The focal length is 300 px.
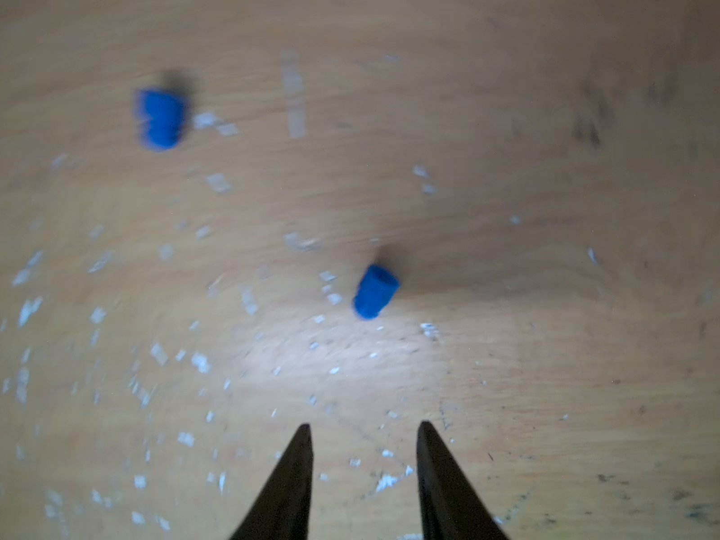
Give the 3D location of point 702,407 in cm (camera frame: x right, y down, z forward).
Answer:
(15.1, 5.6, 13.4)

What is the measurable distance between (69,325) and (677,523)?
32.6cm

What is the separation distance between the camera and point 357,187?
0.419ft

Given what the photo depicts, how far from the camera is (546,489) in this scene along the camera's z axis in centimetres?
15.3

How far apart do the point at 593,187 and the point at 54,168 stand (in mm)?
238

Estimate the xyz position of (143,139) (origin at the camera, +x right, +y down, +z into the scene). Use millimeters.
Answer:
(-97, -55, 134)

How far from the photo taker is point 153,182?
5.43 inches

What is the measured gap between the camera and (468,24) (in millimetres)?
109

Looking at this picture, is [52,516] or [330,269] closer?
[330,269]

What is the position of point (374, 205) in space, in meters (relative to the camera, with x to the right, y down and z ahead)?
(0.006, -0.026, 0.129)

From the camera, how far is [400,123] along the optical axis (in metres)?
0.120

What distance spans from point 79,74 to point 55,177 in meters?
0.047

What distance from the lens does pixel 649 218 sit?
11.8 centimetres

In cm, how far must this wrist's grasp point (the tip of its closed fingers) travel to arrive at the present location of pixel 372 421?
6.4

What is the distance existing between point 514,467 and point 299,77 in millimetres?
195

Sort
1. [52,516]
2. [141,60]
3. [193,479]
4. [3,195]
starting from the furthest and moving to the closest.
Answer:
[52,516] > [193,479] > [3,195] > [141,60]

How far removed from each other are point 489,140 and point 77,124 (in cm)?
18.1

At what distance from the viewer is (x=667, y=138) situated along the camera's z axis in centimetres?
11.1

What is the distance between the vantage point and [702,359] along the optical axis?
12.9cm

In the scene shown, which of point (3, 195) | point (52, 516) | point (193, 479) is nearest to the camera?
point (3, 195)

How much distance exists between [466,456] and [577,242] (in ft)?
0.356

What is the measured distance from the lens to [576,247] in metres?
0.124

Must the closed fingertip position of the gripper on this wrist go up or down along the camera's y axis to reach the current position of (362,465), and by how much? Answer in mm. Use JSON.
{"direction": "down", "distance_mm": 48}

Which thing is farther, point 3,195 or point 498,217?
point 3,195

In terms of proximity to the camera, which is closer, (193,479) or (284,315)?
(284,315)

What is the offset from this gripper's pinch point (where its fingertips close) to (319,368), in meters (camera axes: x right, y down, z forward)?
(-0.020, -0.004, 0.056)

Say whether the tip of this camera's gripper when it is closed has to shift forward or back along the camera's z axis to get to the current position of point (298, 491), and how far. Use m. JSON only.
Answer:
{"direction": "back", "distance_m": 0.021}
